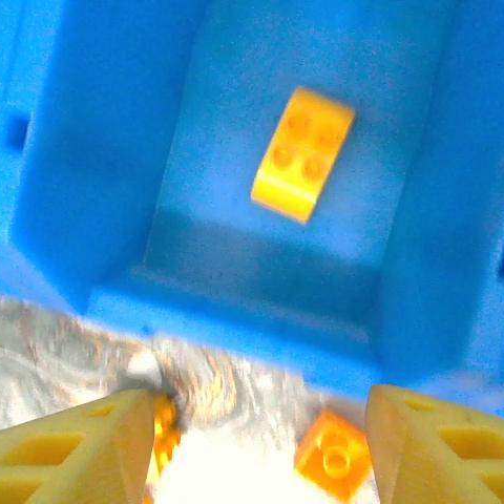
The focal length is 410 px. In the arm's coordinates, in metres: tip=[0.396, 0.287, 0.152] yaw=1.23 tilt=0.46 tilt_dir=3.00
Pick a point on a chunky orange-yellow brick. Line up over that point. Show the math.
Chunky orange-yellow brick: at (315, 123)
Spot straight below the gripper: (277, 340)
Gap right in the image ≈ 0.019 m
Gap up in the image ≈ 0.098 m
Image right, in the arm's axes = (cos(yaw), sin(yaw)) = (cos(1.23), sin(1.23)) = (0.334, 0.942)
Image up, in the arm's axes = (-sin(yaw), cos(yaw)) = (-0.942, 0.334)
Move = gap right × image right + gap up × image up = 0.019 × (0.334, 0.942) + 0.098 × (-0.942, 0.334) = (-0.086, 0.051) m
Goal = tip + move = (0.396, 0.287) + (-0.086, 0.051) = (0.310, 0.338) m
Distance to move = √((-0.086)² + 0.051²) = 0.100 m
Lined up before the move (within 0.02 m)? 0.100 ≥ 0.02, so no
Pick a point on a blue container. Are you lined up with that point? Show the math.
Blue container: at (126, 114)
Spot straight below the gripper: (277, 340)
Gap right in the image ≈ -0.059 m
Gap up in the image ≈ 0.095 m
Image right, in the arm's axes = (cos(yaw), sin(yaw)) = (cos(1.23), sin(1.23)) = (0.334, 0.942)
Image up, in the arm's axes = (-sin(yaw), cos(yaw)) = (-0.942, 0.334)
Move = gap right × image right + gap up × image up = -0.059 × (0.334, 0.942) + 0.095 × (-0.942, 0.334) = (-0.109, -0.024) m
Goal = tip + move = (0.396, 0.287) + (-0.109, -0.024) = (0.287, 0.263) m
Distance to move = √((-0.109)² + (-0.024)²) = 0.112 m
Lined up (within 0.02 m)? 0.112 ≥ 0.02, so no
